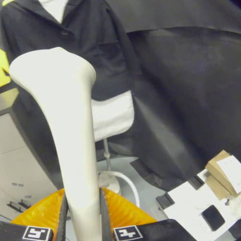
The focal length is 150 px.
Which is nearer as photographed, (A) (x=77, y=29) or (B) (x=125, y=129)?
(A) (x=77, y=29)

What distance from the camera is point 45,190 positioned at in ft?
1.520

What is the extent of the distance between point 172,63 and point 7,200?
3.489 feet

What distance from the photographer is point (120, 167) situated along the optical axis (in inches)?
44.58

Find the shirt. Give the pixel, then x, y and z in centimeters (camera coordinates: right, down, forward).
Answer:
(82, 32), at (-10.4, -34.6, 40.3)

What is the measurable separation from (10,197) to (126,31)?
44.42 inches

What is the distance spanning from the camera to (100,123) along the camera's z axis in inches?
20.66

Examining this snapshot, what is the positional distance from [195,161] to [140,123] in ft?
1.659

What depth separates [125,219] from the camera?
0.080 meters

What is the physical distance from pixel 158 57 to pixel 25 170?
2.732ft

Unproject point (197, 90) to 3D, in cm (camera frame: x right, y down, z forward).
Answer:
(38.7, -16.9, 63.9)

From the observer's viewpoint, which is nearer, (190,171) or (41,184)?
(41,184)

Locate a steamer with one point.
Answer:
(64, 115)

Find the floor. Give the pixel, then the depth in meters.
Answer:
(142, 183), 0.940 meters

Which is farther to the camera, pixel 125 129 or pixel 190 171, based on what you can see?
pixel 190 171

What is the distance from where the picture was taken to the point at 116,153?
4.023 feet

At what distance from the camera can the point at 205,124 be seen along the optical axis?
677mm

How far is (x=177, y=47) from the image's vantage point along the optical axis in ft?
1.914

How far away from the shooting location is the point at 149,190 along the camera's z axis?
2.832 ft

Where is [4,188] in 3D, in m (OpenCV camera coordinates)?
(-0.423, 0.295, 0.367)
